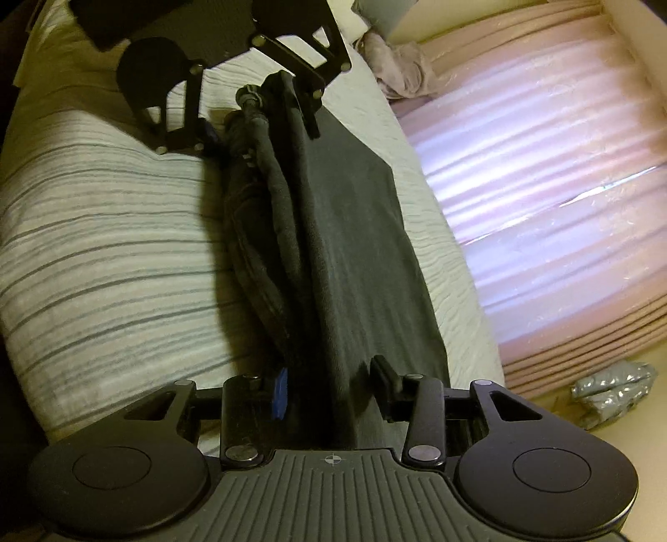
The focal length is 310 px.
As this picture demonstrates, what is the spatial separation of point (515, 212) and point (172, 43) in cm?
191.4

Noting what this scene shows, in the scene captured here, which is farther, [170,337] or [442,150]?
[442,150]

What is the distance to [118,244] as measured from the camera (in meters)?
0.124

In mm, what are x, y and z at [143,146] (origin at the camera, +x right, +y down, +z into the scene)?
(-114, -84, 150)

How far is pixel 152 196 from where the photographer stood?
0.489 ft

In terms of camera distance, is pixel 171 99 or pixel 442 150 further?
pixel 442 150

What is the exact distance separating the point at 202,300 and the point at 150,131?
115 millimetres

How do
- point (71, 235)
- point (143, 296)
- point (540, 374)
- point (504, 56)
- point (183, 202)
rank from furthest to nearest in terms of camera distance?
point (540, 374) → point (504, 56) → point (183, 202) → point (143, 296) → point (71, 235)

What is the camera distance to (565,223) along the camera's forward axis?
1.465 meters

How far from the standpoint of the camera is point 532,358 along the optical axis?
163.3 cm

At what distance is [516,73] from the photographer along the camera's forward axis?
4.064 feet

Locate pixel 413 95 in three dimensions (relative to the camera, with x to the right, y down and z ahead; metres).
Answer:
(0.491, -1.133, 1.560)

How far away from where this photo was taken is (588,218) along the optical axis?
1386 millimetres

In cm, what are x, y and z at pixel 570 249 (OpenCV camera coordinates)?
(145.5, -21.8, 147.9)

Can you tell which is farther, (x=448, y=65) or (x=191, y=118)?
(x=448, y=65)

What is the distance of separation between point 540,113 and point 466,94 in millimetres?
462

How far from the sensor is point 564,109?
1190 millimetres

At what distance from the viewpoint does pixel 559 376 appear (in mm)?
1551

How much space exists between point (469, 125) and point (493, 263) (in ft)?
2.776

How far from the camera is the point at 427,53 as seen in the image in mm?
1441

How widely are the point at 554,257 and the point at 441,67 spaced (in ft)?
4.368

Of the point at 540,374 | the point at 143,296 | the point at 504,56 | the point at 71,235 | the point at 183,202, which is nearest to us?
the point at 71,235

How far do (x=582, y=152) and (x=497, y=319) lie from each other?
1.187m
